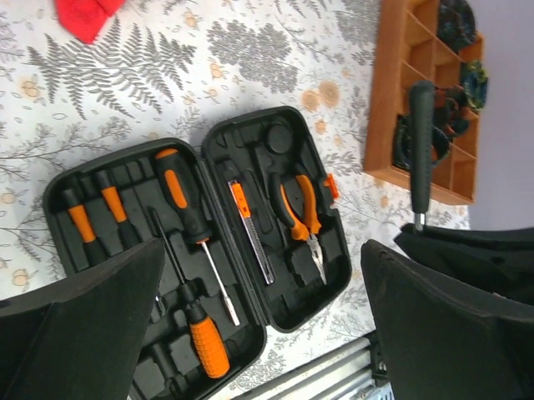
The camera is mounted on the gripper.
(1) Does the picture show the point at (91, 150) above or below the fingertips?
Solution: above
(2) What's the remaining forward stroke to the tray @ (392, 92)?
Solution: 357 mm
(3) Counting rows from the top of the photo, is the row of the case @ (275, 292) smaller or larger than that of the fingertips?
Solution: larger
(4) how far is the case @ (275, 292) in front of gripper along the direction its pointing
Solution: 81 mm
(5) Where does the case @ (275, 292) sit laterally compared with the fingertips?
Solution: right: 11 mm
